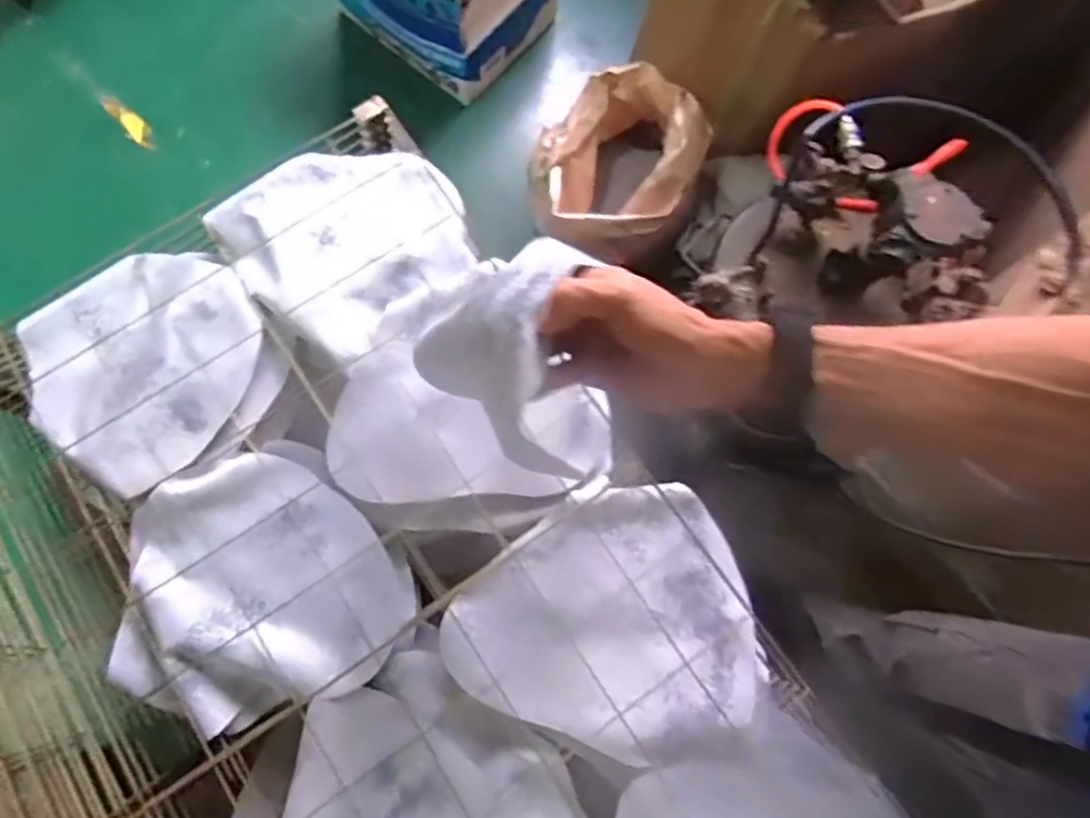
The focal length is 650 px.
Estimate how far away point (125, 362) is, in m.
0.82
